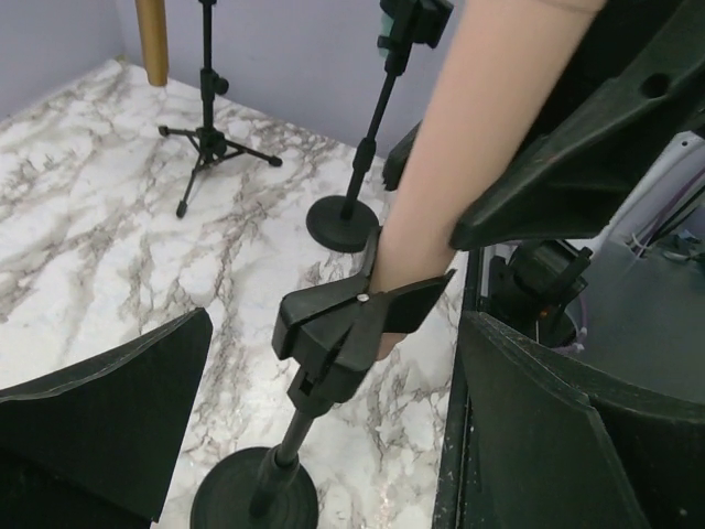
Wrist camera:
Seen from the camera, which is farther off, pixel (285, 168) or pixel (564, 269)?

Pixel (285, 168) is deeper.

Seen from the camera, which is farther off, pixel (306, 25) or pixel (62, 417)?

Pixel (306, 25) is deeper.

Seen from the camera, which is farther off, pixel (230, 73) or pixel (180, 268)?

Pixel (230, 73) is deeper.

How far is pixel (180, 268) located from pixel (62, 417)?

The distance is about 48.7 cm.

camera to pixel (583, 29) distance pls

11.5 cm.

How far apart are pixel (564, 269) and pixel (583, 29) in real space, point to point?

The distance is about 42.3 cm.

